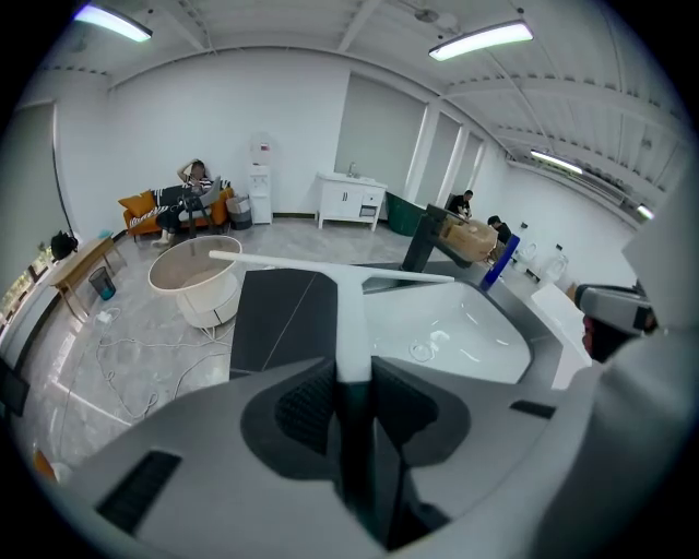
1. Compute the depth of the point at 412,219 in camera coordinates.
103.6 in
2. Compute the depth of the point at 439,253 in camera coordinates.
99.1 in
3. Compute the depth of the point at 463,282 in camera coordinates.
17.8 in
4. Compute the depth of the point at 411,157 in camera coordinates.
102.4 in
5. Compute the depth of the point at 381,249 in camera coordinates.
88.4 in
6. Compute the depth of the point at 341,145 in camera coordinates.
85.4 in
